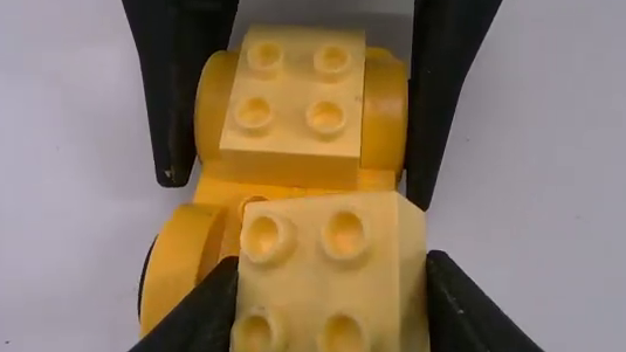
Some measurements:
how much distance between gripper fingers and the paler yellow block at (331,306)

1.7 centimeters.

